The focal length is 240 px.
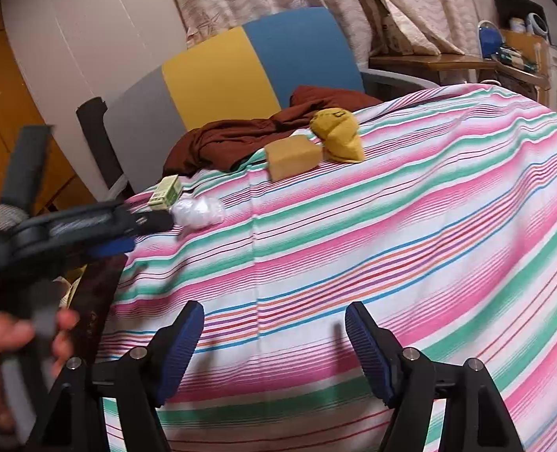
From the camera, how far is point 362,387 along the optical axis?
0.105 m

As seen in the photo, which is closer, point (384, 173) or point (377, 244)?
point (377, 244)

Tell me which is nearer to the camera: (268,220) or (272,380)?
(272,380)

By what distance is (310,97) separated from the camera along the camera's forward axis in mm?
590

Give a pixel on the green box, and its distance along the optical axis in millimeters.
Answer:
(165, 192), 343 millimeters

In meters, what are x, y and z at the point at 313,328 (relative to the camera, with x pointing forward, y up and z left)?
(0.144, -0.065, -0.023)

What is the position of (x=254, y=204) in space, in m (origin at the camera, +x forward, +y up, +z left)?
(0.277, 0.025, 0.027)

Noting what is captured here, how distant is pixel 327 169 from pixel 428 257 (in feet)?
0.561

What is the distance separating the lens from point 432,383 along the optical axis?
0.052 m

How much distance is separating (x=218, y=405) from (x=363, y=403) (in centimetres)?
8.9

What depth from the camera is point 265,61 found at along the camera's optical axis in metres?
0.778

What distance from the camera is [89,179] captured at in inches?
46.38

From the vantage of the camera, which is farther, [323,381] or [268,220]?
[268,220]

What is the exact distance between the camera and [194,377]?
139 mm

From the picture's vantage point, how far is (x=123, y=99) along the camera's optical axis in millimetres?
808

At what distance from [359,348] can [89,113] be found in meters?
1.391

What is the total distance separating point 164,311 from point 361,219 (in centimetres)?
20.4

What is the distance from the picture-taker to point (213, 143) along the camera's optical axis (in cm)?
37.9

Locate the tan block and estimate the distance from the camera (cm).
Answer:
(293, 157), 28.1 cm
